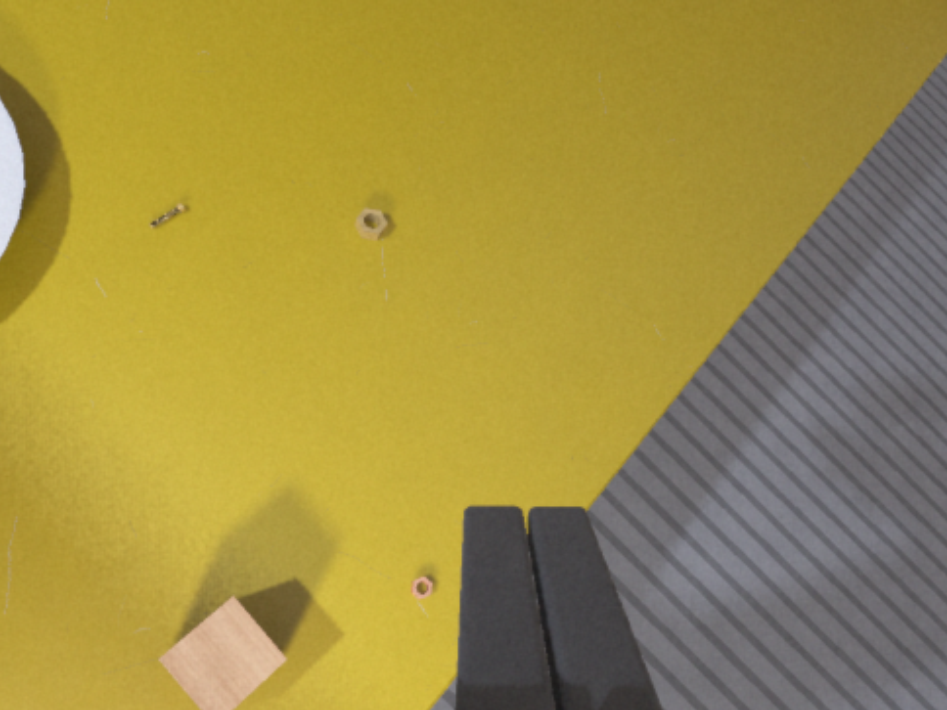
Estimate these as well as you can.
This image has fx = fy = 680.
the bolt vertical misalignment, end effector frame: up 6.2 cm
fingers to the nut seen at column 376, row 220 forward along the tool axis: 30.9 cm
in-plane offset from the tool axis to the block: left 11.5 cm / down 11.9 cm
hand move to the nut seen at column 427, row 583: left 3.5 cm / down 12.3 cm / forward 20.3 cm
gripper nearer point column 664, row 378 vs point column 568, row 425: point column 568, row 425
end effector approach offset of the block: 13.8 cm
